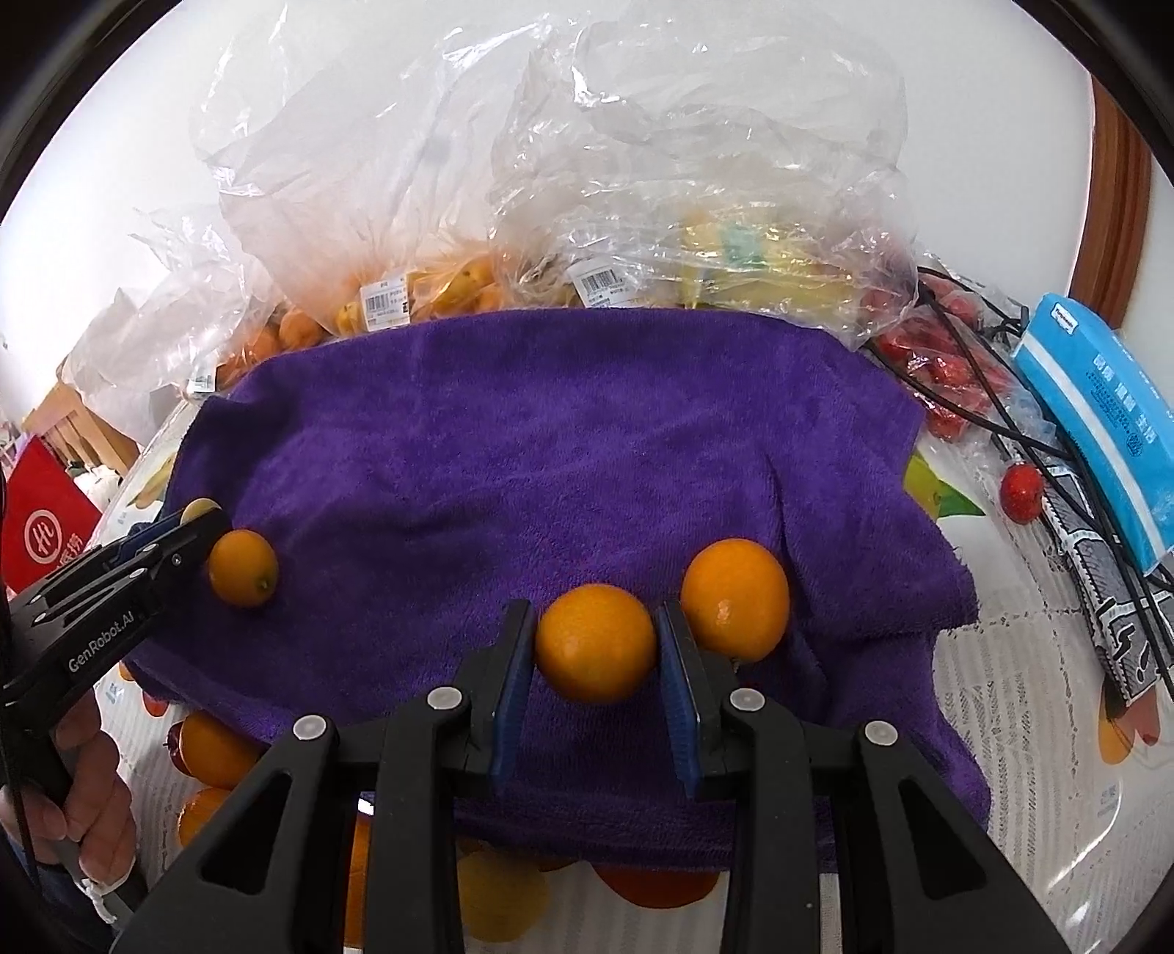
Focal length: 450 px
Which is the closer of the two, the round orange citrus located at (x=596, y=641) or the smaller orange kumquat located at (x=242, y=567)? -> The round orange citrus sits closer.
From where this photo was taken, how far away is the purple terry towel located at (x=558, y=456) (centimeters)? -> That's 19.1 cm.
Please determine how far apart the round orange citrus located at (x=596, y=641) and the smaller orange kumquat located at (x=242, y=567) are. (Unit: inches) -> About 5.9 in apart.
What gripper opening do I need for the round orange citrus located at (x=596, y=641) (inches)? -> Maybe 1.1 in.
